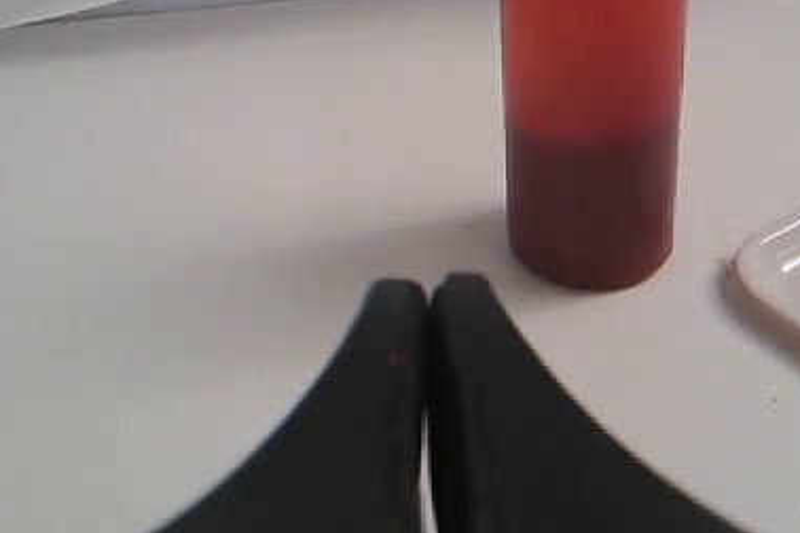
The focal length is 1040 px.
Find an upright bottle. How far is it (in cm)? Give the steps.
Position in the image: (593, 111)
Opposite edges: (500, 8), (686, 18)
Span in pixels = sqrt((686 - 500)**2 + (18 - 8)**2) = 186 px
Actual span ~ 6.5 cm
Depth = focal length * actual span / span in pixels = 1040 * 6.5 / 186 = 36.3 cm
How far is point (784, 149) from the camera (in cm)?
48.5
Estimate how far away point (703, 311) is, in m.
0.390
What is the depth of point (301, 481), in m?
0.076
